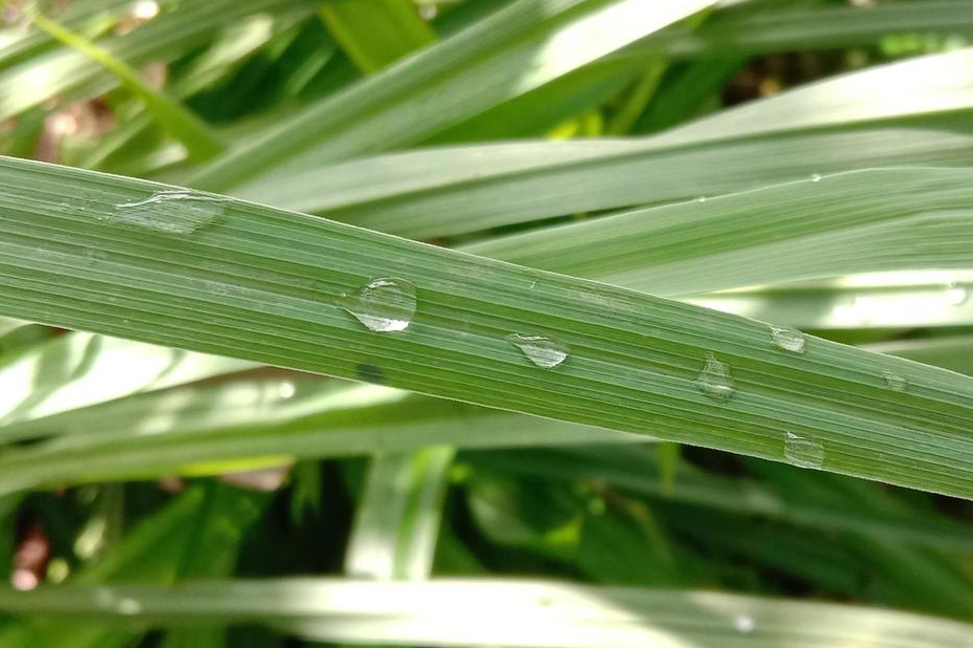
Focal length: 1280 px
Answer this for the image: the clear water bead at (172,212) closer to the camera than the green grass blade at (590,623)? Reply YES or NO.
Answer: YES
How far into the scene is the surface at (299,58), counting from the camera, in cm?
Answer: Depth: 24.9 cm.
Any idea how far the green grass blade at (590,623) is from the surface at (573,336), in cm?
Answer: Close to 8.4 cm.
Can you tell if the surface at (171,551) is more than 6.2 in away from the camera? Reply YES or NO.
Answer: YES
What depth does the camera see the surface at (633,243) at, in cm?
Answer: Maybe 15.2 cm.
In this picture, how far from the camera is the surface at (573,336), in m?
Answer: Maybe 0.121 m.
